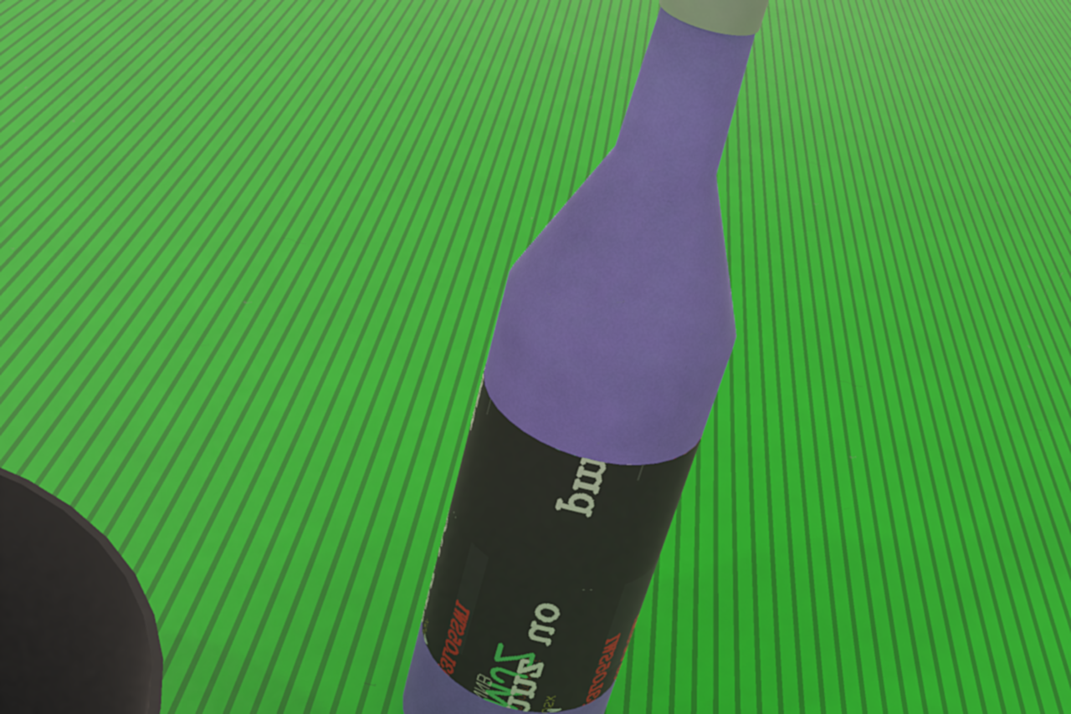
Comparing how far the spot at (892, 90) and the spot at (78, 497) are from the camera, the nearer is the spot at (78, 497).
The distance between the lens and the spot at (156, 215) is 83.2 centimeters.
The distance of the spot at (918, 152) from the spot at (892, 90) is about 14.7 centimeters.
